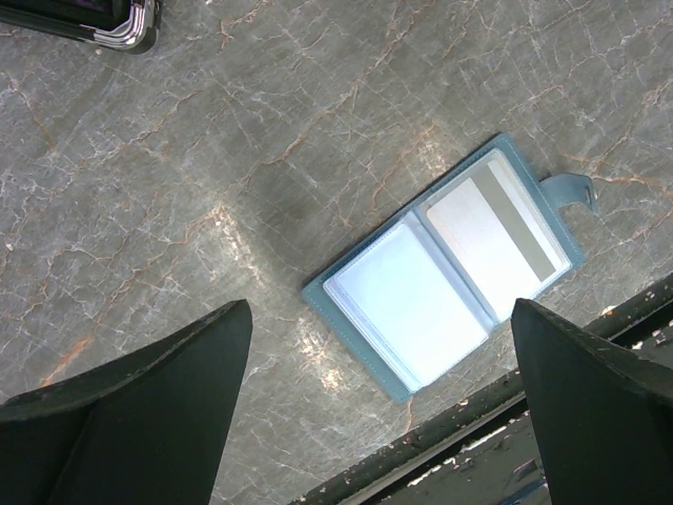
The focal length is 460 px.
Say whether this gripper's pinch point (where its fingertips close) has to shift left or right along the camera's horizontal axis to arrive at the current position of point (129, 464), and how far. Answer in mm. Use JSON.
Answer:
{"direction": "left", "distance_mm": 50}

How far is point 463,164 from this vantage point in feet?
0.884

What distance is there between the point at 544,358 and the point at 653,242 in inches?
9.61

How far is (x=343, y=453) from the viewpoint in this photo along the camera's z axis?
1.013 feet

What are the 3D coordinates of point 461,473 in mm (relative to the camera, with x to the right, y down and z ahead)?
(90, 160, 318)

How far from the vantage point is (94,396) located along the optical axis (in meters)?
0.078

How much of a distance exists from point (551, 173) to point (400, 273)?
11.7 centimetres

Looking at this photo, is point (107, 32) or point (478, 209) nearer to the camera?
point (107, 32)

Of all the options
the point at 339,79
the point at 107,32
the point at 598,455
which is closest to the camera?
the point at 598,455

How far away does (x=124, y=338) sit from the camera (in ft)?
0.923

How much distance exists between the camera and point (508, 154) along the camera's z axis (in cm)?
26.7

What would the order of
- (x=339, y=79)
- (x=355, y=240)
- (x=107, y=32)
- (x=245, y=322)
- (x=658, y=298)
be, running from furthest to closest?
(x=658, y=298) > (x=355, y=240) > (x=339, y=79) > (x=107, y=32) > (x=245, y=322)

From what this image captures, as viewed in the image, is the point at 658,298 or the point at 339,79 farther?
the point at 658,298

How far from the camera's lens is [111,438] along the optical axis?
3.05 inches

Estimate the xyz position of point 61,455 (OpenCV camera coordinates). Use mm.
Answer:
(-37, 28, 66)

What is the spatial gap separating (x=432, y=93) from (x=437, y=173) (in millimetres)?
46

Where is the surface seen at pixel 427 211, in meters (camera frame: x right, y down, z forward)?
(0.055, -0.024, 0.268)

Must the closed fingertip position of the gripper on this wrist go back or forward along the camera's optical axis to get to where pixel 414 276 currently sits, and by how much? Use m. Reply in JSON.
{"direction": "forward", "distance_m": 0.125}

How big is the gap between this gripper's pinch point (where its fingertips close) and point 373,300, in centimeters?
12.6

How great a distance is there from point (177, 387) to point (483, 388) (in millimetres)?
257

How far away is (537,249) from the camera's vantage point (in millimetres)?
277

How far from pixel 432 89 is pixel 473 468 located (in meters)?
0.261

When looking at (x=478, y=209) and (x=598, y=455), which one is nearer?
(x=598, y=455)

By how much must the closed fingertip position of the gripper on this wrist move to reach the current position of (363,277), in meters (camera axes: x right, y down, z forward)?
(0.002, -0.004, 0.123)

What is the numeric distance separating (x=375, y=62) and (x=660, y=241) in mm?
228

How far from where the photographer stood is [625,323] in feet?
1.020

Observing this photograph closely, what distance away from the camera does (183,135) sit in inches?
10.21
